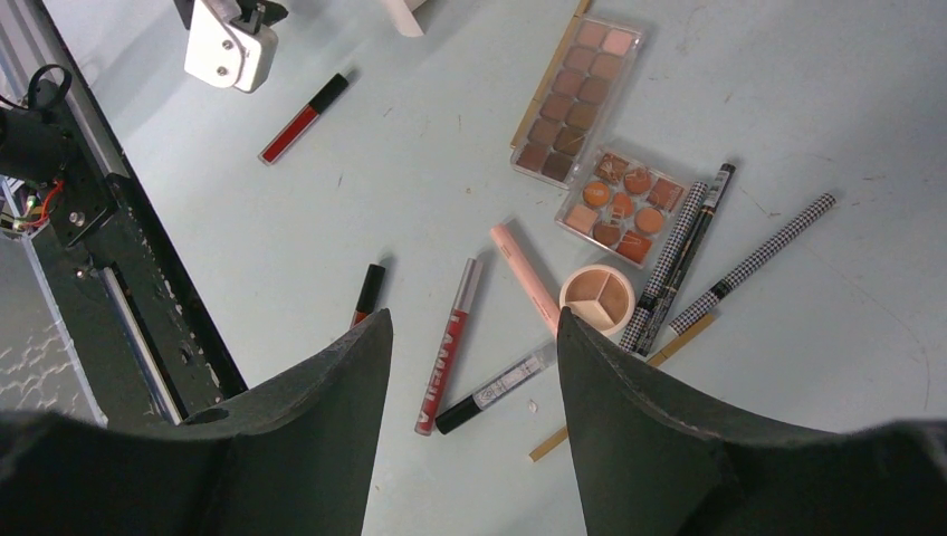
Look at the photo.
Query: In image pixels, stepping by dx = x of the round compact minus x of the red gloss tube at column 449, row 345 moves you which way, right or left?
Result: right
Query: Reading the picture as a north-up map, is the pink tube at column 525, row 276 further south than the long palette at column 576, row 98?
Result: yes
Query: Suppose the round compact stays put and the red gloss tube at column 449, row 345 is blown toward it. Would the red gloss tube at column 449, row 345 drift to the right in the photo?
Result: yes
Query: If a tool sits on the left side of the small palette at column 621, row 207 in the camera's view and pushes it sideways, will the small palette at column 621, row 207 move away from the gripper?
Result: yes
